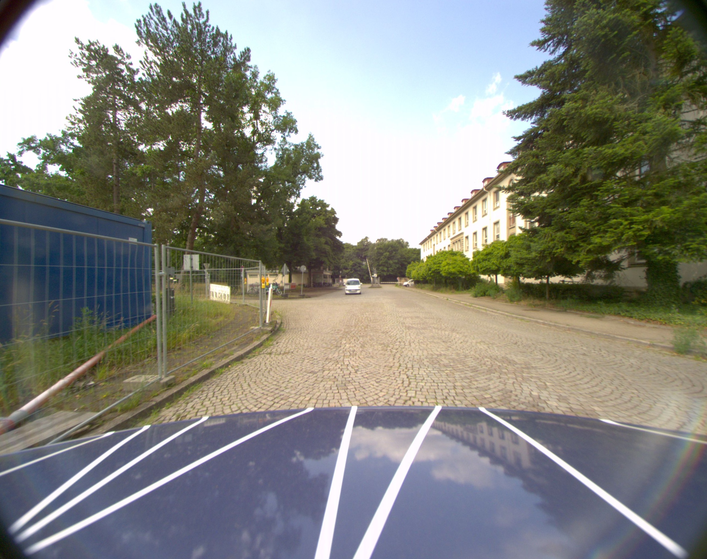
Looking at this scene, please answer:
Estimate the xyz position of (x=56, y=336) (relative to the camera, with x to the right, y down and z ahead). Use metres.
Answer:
(-5.76, 1.03, 4.78)

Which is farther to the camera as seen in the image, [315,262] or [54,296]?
[315,262]

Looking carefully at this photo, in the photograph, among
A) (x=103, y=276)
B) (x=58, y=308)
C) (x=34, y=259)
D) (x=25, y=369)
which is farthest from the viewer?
(x=103, y=276)

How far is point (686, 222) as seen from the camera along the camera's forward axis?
20.6 feet

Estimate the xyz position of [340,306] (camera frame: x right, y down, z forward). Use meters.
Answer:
(-0.88, 1.51, 15.24)

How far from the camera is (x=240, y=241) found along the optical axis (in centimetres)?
2661

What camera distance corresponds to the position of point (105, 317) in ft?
18.6

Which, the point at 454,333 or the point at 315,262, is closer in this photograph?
the point at 454,333

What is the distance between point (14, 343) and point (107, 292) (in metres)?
1.67

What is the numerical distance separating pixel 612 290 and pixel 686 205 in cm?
705

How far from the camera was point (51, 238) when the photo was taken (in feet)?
15.5

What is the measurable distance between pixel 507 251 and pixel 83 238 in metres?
16.8

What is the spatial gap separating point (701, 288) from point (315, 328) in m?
15.2

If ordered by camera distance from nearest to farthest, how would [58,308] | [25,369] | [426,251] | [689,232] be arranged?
[25,369] → [58,308] → [689,232] → [426,251]

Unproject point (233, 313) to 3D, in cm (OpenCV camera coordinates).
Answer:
(-512, 132, 1047)

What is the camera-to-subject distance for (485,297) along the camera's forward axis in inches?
812

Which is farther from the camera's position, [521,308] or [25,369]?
[521,308]

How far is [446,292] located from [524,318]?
17503mm

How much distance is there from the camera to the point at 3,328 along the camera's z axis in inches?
162

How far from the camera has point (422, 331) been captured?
26.3ft

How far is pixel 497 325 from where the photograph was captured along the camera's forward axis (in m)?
9.54

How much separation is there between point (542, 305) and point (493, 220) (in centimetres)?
1696

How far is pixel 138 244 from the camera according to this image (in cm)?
648
